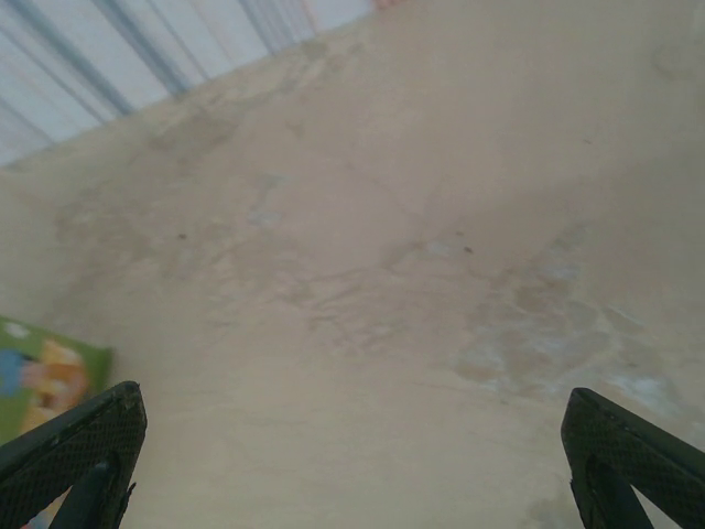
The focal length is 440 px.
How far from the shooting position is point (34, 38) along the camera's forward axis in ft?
1.523

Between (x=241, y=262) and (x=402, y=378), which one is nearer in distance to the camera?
(x=402, y=378)

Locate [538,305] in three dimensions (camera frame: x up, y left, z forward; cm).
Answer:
(-2.5, -10.7, 24.6)

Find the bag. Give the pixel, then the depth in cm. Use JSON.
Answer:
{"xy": [44, 381], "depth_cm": 28.3}

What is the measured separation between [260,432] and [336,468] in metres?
0.057

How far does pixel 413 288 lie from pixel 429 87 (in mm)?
186

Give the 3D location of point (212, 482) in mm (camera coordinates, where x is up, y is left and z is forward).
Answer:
(-137, 86, 268)

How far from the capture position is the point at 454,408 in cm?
23.7

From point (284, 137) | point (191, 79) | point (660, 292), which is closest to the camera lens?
point (660, 292)

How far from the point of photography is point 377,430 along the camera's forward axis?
0.246 metres

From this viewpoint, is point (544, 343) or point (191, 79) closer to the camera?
point (544, 343)

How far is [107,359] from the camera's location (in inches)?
13.61

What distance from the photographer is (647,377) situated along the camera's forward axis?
21.0 centimetres

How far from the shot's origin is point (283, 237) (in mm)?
345

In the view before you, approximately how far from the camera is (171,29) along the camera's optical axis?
0.461m

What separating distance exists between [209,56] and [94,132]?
0.197 meters

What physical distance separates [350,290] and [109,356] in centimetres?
21.2

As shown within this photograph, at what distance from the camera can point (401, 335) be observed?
268 millimetres
